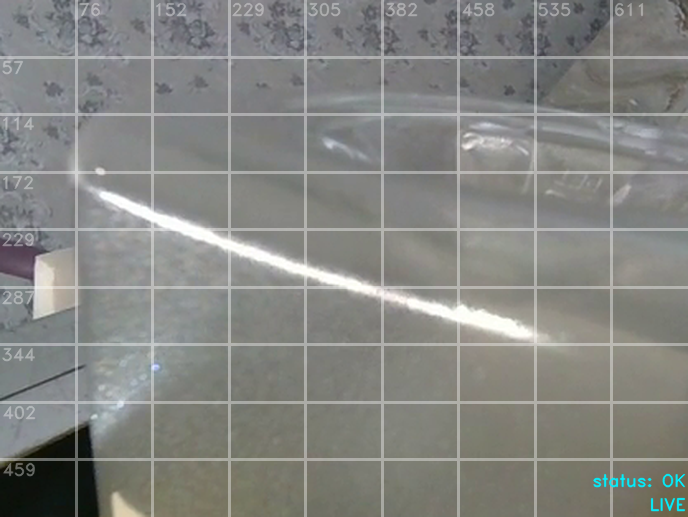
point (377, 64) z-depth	62.8 cm
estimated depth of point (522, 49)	66.7 cm
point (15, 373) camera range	9.5 cm
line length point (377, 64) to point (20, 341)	57.0 cm
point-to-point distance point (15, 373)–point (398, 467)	6.8 cm
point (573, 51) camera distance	68.4 cm
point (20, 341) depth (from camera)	10.0 cm
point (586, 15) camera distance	67.6 cm
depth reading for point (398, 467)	4.8 cm
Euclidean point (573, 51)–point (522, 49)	6.4 cm
